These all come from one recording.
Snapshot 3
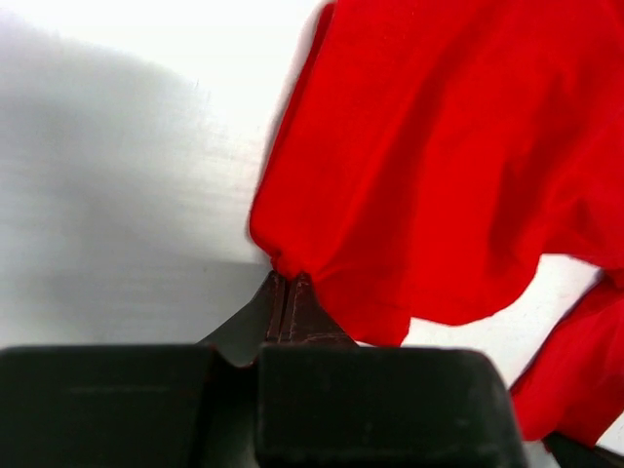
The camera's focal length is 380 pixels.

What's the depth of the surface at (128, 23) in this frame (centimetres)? About 10.0 centimetres.
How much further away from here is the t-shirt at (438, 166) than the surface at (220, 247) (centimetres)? Approximately 2.3 centimetres.
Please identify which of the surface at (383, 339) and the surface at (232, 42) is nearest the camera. The surface at (232, 42) is closer.
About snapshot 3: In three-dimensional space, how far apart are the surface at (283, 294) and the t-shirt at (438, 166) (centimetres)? Straight line: 9.0 centimetres.
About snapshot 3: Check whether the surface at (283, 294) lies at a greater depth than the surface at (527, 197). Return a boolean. False
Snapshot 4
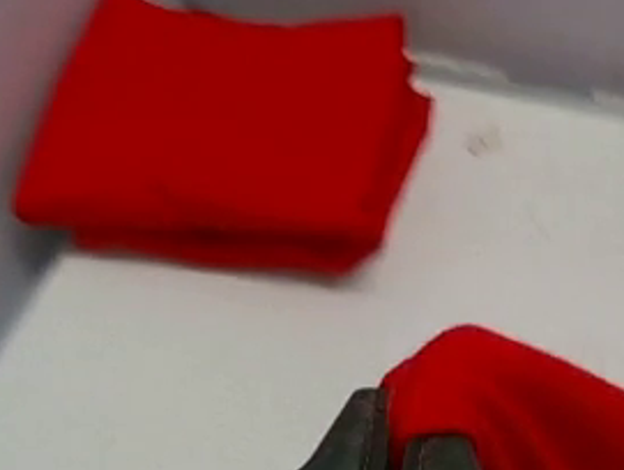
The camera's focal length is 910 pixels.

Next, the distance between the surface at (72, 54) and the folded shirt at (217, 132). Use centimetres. Somewhere around 14.1 centimetres.
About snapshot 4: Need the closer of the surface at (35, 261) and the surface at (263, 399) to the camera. The surface at (263, 399) is closer.
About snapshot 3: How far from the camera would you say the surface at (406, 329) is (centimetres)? Roughly 18.0 centimetres.
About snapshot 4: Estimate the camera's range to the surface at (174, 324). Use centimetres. The surface at (174, 324) sits about 64.9 centimetres away.
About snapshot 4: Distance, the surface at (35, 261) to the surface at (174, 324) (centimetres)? The distance is about 12.7 centimetres.
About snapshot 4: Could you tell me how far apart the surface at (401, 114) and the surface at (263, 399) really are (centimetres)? Straight line: 23.2 centimetres.
